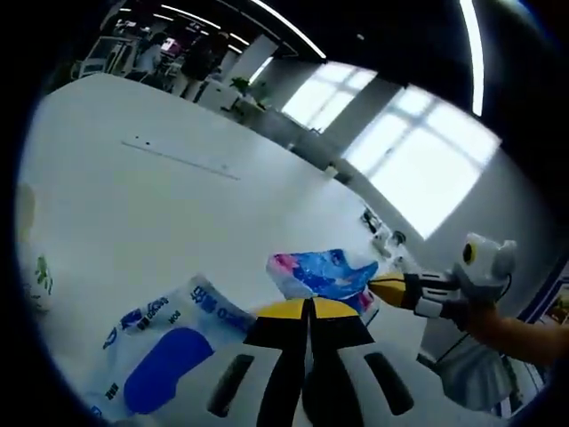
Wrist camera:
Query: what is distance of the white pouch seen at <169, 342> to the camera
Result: Roughly 10.0 centimeters.
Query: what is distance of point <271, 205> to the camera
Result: Roughly 43.3 centimeters.
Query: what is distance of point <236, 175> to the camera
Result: Roughly 42.5 centimeters.
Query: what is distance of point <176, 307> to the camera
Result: Roughly 13.0 centimeters.
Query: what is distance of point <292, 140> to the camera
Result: Roughly 211.5 centimeters.
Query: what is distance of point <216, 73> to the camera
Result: Roughly 329.4 centimeters.
